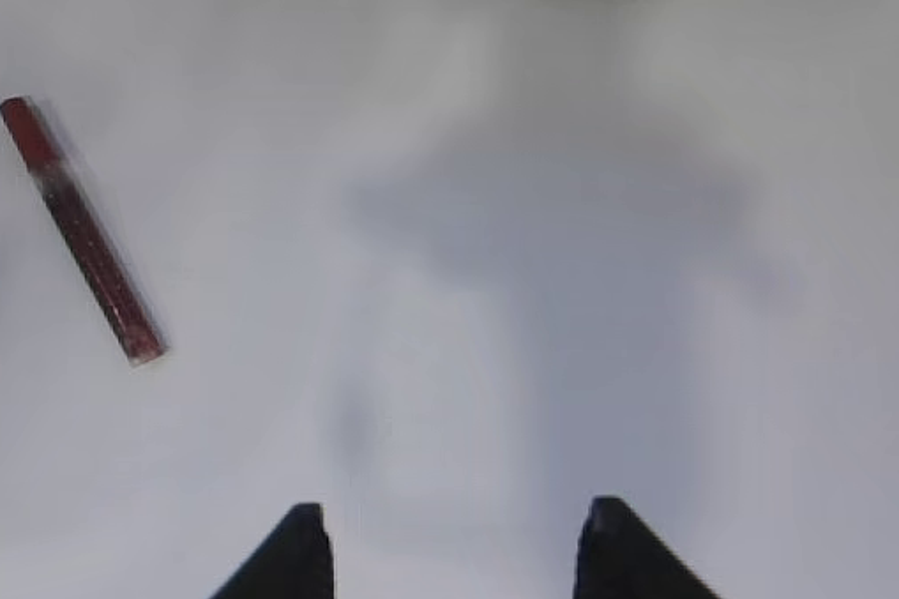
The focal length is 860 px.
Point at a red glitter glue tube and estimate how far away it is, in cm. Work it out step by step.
Position in the image: (122, 306)
Edge pixels: (10, 100), (150, 360)
Size in pixels = √((150 − 10)² + (360 − 100)²) = 295 px
True size ≈ 12.9 cm
Distance from the camera = focal length × true size ÷ size in pixels = 860 × 12.9 ÷ 295 = 37.6 cm
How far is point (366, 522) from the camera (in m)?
0.377
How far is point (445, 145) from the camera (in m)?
0.387
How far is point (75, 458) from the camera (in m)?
0.382
